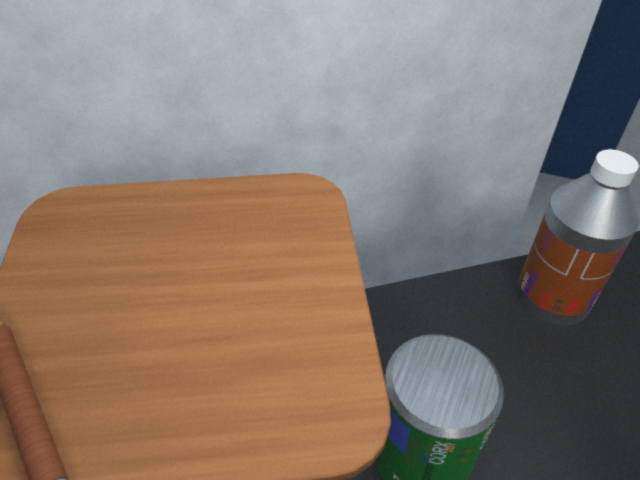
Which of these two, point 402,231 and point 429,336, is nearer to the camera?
point 429,336

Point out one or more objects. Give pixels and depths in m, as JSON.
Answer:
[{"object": "bottle", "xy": [580, 241], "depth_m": 0.452}]

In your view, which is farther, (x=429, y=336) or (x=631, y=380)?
(x=631, y=380)

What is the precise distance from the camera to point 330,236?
1.088 feet

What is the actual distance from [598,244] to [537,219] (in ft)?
4.614

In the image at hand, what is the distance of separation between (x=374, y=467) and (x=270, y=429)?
0.210 meters

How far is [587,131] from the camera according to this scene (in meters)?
1.782

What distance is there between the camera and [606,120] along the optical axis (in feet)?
5.704

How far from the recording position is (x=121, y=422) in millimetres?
249

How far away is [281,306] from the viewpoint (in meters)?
0.295

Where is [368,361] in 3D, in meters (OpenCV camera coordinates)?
(0.023, 0.058, 0.273)

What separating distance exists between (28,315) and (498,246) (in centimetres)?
97.0

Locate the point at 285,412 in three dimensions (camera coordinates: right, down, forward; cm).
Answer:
(-1.5, 7.7, 25.3)

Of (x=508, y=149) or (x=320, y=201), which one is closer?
(x=320, y=201)

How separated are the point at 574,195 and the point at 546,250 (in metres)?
0.055

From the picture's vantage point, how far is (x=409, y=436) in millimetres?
350

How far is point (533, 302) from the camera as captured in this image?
52.1 cm

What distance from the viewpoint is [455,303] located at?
1.769 feet
